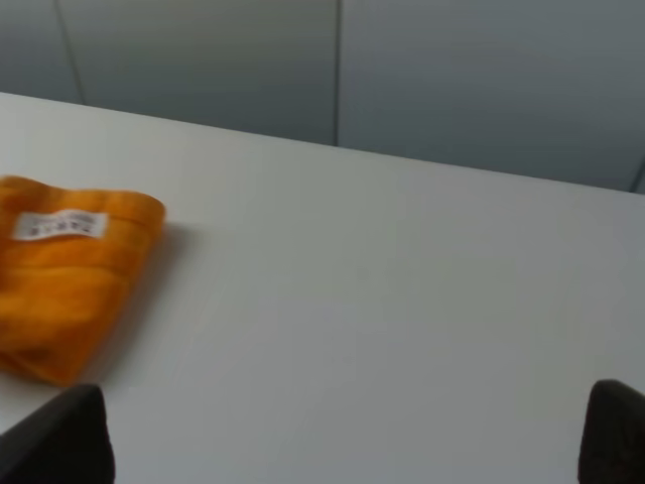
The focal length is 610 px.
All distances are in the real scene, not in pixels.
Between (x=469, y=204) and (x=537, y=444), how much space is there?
23.3cm

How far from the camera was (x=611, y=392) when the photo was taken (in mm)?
117

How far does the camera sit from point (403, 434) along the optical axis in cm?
39.6

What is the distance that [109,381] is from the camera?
1.386ft

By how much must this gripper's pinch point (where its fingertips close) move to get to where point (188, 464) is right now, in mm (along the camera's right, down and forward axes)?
(-85, 105, 258)

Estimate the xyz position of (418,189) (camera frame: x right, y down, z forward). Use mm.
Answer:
(88, -51, 572)

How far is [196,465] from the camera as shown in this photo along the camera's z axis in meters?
0.38

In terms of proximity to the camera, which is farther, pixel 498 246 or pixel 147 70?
pixel 147 70

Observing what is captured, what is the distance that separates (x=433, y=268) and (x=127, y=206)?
0.26 m

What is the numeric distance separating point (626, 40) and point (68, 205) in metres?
0.53

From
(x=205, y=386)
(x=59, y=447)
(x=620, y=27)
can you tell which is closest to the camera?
(x=59, y=447)

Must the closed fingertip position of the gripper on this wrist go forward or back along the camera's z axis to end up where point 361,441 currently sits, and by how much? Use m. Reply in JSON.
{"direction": "forward", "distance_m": 0.272}

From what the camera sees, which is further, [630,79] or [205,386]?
[630,79]

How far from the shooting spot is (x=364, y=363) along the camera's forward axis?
0.43 metres

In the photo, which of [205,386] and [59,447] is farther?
[205,386]

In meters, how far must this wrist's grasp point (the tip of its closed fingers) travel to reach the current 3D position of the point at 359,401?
0.30

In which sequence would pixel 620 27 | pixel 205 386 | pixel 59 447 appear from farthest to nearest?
pixel 620 27 > pixel 205 386 > pixel 59 447

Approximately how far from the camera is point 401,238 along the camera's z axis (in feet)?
1.72

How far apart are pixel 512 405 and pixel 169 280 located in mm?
272

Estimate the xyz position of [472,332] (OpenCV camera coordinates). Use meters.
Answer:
(0.109, 0.065, 0.454)

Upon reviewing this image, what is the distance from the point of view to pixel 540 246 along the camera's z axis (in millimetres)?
517

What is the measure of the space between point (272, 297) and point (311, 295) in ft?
0.10

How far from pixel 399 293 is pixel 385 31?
314 millimetres

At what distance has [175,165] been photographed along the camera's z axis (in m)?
0.60

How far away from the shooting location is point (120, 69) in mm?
777

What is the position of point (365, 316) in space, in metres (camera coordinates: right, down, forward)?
(0.031, 0.055, 0.463)

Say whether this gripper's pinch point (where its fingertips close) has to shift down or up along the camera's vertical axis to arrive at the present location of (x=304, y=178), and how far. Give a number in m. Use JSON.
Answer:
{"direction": "up", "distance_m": 0.092}
